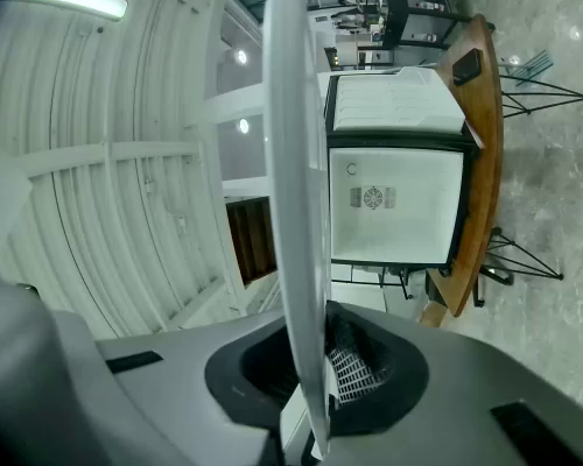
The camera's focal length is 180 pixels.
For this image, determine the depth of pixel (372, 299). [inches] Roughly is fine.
136 inches
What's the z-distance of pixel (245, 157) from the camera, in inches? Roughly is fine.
96 inches
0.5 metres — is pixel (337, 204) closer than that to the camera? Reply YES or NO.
NO
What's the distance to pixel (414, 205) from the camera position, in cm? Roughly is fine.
60 centimetres
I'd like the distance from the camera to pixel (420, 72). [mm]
350 millimetres
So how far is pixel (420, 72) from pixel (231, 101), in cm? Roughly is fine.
161 centimetres
